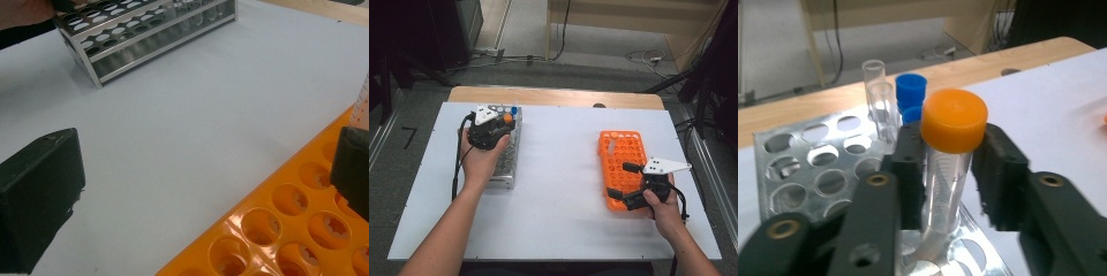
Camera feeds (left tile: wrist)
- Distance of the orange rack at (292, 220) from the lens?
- It's roughly 12.6 cm from the lens.
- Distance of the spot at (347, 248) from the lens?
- It's roughly 11.3 cm from the lens.
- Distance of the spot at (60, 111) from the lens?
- It's roughly 30.9 cm from the lens.
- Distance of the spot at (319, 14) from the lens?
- It's roughly 40.8 cm from the lens.
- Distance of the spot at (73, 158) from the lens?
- It's roughly 8.0 cm from the lens.
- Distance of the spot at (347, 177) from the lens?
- It's roughly 7.9 cm from the lens.
